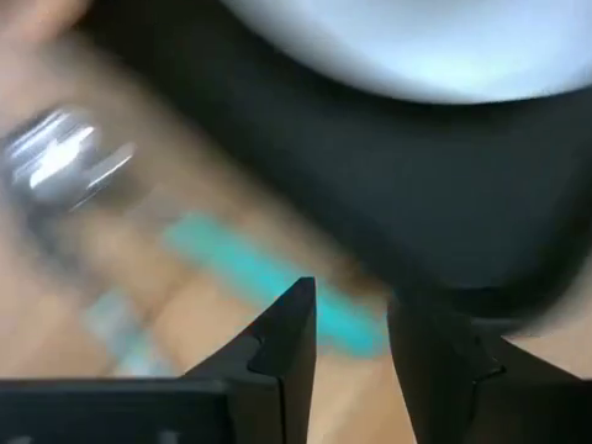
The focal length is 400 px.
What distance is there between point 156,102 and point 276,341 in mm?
146

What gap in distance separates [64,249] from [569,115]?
9.89 inches

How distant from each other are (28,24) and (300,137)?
125mm

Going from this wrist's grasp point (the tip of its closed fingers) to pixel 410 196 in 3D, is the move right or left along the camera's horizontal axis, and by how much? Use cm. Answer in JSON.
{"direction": "right", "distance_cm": 3.9}

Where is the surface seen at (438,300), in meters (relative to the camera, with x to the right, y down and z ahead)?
(0.070, 0.038, 0.191)

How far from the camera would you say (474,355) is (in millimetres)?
62

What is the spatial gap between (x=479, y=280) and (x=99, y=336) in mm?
179

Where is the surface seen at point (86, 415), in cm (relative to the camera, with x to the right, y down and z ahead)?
(-1.9, 1.7, 3.6)

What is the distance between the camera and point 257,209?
185 millimetres

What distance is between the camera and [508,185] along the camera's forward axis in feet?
0.636

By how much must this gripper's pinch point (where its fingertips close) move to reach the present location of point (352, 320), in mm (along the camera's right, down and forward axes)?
(11, 27, 81)

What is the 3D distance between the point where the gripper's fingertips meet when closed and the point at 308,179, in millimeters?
87

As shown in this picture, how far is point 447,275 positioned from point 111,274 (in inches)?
6.13

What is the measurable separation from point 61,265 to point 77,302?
0.058 ft

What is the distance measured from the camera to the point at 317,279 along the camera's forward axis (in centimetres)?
18.8

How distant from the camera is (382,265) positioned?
0.622 ft

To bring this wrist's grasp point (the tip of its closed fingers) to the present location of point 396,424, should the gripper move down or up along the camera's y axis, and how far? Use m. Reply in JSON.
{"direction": "down", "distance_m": 0.080}

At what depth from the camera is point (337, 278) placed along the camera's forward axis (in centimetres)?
18.9

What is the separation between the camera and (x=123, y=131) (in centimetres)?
18.0

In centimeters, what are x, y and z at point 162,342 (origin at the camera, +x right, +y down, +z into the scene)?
(-6.0, 5.4, 18.2)

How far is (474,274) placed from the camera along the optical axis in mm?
192

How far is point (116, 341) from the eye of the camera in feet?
0.591
